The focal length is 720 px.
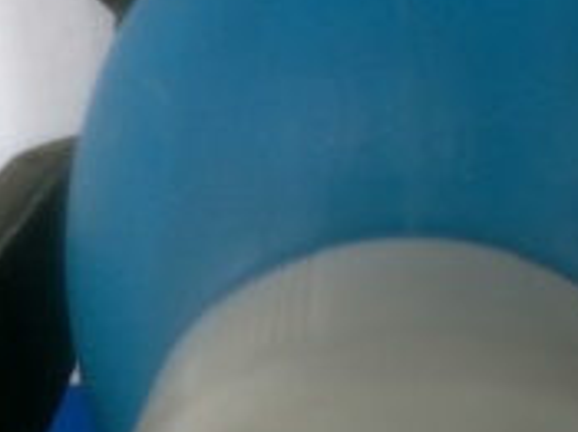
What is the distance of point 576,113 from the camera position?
68 mm

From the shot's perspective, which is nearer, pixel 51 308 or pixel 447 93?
pixel 447 93

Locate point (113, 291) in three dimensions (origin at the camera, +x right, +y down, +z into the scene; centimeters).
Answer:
(-1.8, 0.8, 7.3)

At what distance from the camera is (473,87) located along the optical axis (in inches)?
2.61

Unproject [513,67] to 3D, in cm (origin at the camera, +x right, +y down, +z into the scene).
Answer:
(2.1, -1.4, 6.7)

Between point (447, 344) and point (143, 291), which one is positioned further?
point (143, 291)

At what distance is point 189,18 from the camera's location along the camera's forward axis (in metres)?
0.072

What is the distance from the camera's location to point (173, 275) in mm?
69

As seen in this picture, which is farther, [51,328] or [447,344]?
[51,328]

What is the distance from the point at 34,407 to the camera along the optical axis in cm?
8.2

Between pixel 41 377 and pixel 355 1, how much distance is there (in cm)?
5.5

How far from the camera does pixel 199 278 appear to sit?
6.8cm

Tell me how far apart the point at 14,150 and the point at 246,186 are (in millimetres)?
228

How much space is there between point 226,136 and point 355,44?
15mm

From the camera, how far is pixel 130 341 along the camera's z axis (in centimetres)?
7.2

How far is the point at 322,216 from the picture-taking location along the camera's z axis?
0.066m

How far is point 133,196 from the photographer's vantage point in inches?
2.83

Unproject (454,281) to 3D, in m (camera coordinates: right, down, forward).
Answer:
(0.013, 0.005, 0.057)

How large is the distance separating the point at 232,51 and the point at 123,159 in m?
0.016
